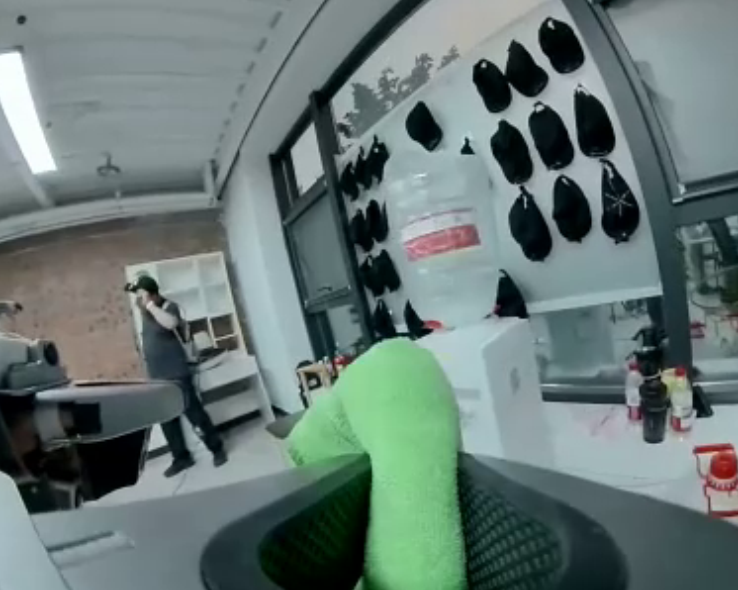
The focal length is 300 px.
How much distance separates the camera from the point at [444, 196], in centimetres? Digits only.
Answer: 69.2
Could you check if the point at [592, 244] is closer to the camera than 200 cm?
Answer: yes
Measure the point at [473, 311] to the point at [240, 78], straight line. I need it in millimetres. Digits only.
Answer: 2586
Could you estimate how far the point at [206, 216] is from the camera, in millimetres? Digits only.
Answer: 3423
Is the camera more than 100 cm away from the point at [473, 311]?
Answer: no
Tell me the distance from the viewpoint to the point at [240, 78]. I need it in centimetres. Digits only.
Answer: 206.9
